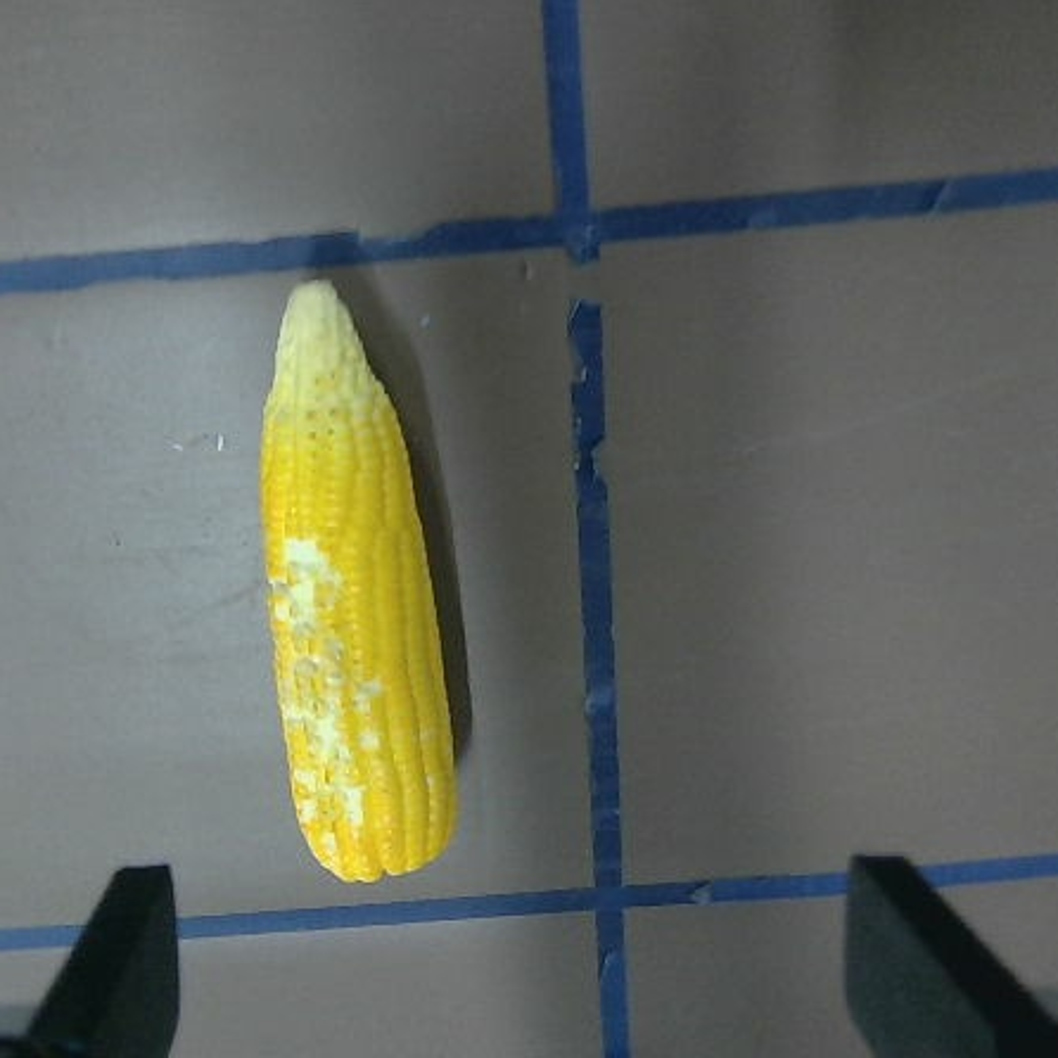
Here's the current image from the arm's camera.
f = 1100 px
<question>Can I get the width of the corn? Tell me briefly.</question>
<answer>The span of the corn from edge to edge is 0.046 meters.</answer>
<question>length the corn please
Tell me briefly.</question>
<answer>Measured along its longest side, the corn is about 0.178 meters.</answer>
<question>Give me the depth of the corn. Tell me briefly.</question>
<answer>Relative to the camera, the corn sits at a depth of 0.316 meters.</answer>
